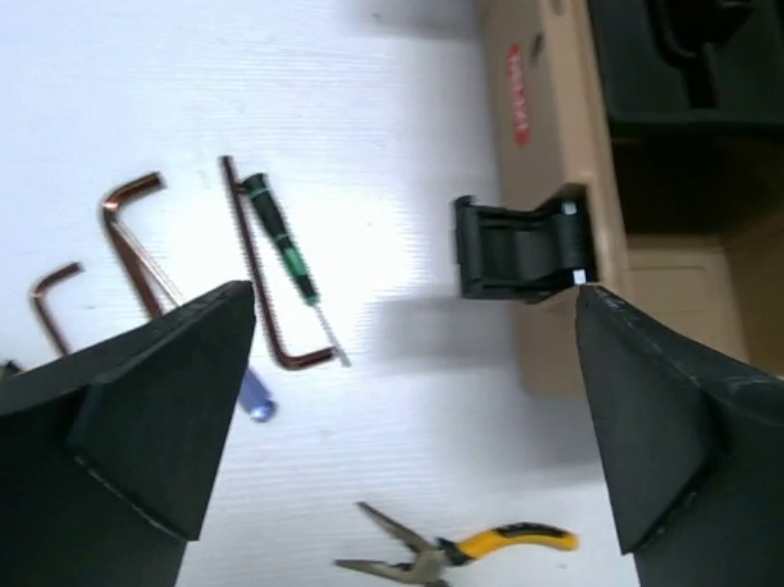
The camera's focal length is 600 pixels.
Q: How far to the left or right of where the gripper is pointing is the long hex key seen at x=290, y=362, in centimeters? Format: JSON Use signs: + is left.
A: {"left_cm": 9.1}
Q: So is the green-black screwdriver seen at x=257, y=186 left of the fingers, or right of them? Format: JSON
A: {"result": "left"}
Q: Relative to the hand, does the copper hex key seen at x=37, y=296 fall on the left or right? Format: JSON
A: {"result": "left"}
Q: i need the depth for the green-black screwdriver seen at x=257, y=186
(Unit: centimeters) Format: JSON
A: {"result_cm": 42.0}
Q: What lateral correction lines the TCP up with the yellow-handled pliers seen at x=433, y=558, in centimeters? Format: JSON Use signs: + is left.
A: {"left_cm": -0.5}
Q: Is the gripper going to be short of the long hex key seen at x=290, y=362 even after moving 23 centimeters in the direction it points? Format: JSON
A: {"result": false}
